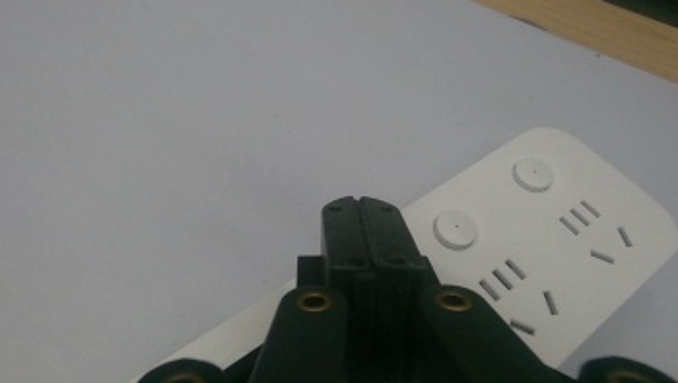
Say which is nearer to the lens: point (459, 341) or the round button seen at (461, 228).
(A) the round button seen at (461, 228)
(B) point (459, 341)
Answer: (B) point (459, 341)
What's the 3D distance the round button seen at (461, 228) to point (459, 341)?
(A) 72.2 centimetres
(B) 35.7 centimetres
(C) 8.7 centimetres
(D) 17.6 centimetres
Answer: (C) 8.7 centimetres
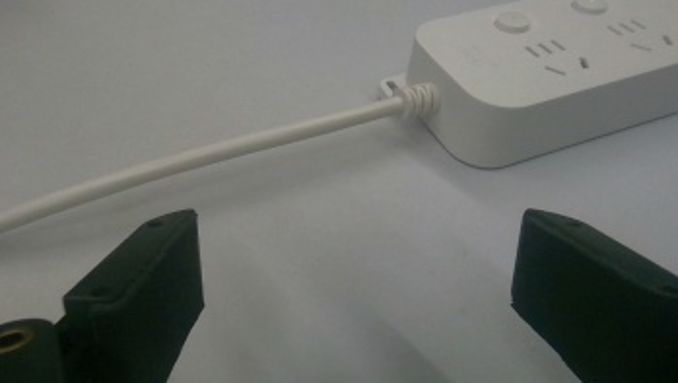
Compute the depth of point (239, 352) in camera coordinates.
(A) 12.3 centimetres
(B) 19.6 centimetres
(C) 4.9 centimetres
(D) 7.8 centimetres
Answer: (A) 12.3 centimetres
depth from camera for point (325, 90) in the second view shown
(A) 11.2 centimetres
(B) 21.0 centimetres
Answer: (B) 21.0 centimetres
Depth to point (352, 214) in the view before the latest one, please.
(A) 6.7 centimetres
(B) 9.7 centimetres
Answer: (B) 9.7 centimetres
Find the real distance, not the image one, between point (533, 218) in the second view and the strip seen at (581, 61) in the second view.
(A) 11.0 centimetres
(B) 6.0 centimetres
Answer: (A) 11.0 centimetres
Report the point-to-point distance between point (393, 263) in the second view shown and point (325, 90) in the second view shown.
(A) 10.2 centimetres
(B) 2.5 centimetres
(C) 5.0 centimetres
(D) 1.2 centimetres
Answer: (A) 10.2 centimetres
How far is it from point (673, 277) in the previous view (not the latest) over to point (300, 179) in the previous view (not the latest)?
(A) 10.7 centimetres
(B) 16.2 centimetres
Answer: (B) 16.2 centimetres
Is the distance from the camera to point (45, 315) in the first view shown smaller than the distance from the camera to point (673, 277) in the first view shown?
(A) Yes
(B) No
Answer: (A) Yes
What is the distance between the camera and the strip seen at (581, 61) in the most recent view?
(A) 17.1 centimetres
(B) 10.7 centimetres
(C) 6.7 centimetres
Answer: (A) 17.1 centimetres
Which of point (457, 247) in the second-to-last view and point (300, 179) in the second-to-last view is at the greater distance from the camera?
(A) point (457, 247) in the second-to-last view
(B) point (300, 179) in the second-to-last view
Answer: (B) point (300, 179) in the second-to-last view
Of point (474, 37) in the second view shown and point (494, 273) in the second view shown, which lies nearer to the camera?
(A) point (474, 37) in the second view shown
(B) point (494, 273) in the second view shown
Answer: (B) point (494, 273) in the second view shown
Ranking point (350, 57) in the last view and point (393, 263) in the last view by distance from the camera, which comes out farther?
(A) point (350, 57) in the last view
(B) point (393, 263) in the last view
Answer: (A) point (350, 57) in the last view
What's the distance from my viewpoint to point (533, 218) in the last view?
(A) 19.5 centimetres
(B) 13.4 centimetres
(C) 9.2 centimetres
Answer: (C) 9.2 centimetres
